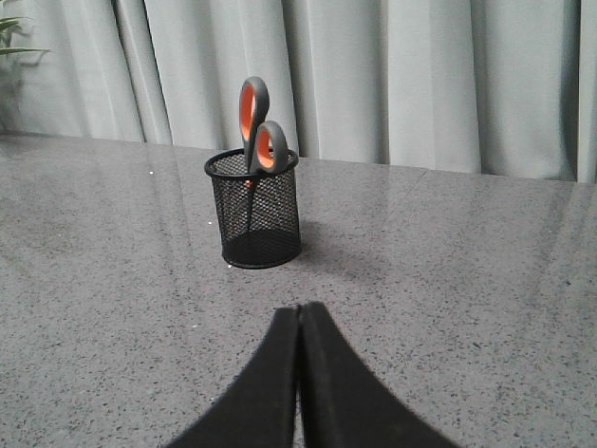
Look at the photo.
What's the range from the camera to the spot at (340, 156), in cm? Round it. That's 73 cm.
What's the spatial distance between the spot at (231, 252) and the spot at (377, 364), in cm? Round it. They're about 19 cm apart.
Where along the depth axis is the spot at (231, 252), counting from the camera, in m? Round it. Around 0.45 m.
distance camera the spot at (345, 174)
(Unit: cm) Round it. 66 cm, roughly.
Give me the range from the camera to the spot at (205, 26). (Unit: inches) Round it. The depth is 31 in.
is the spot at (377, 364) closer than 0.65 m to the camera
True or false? true
